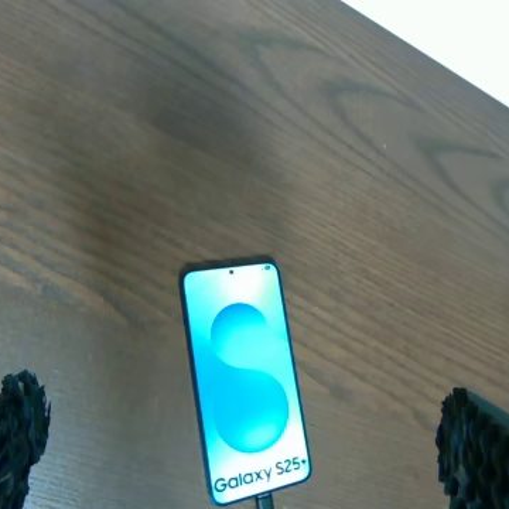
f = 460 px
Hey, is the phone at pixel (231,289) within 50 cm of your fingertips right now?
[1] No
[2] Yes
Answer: [2]
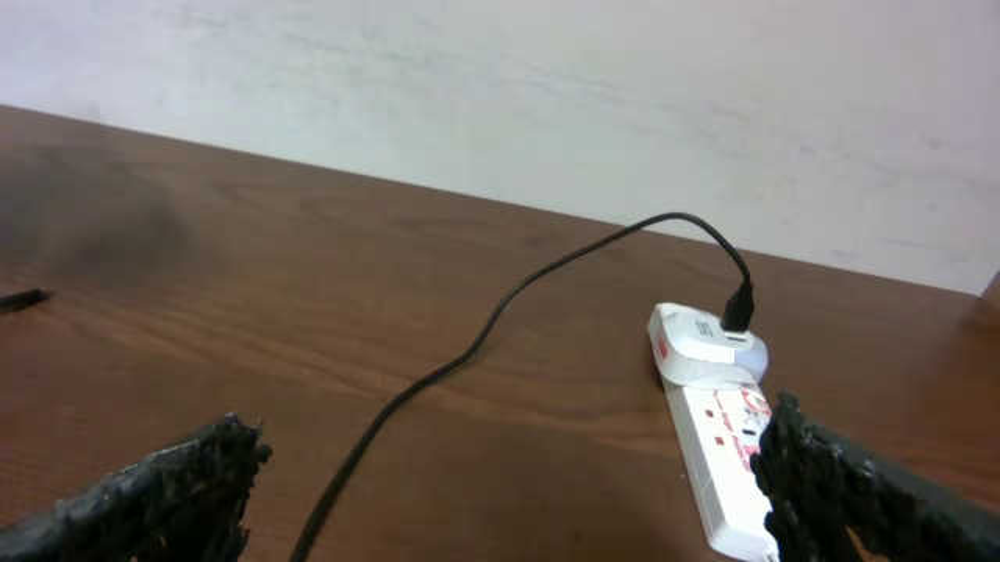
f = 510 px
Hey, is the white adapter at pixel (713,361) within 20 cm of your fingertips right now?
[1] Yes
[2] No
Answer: [2]
